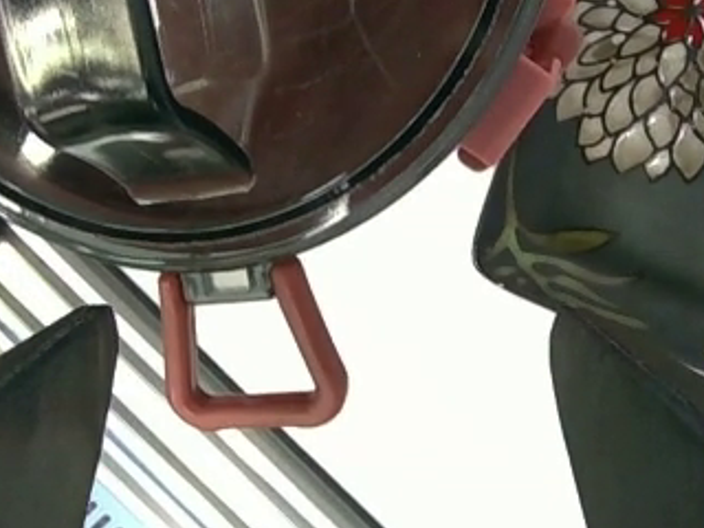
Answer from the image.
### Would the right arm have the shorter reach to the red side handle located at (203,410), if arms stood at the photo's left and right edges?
no

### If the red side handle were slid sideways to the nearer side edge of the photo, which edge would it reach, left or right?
left

